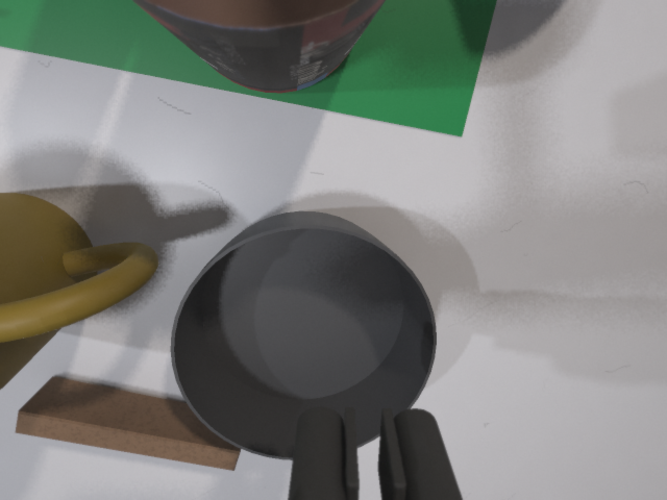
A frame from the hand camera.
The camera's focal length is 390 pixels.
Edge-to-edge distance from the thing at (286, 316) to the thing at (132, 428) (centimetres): 1.8
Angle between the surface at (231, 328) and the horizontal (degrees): 0
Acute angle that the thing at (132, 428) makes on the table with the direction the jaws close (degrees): 17
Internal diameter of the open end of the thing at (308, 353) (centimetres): 10.1
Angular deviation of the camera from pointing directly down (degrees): 18
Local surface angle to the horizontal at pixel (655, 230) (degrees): 0
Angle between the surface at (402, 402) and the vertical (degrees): 2
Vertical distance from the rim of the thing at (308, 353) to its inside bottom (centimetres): 3.5
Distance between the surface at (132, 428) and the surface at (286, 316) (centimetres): 8.5
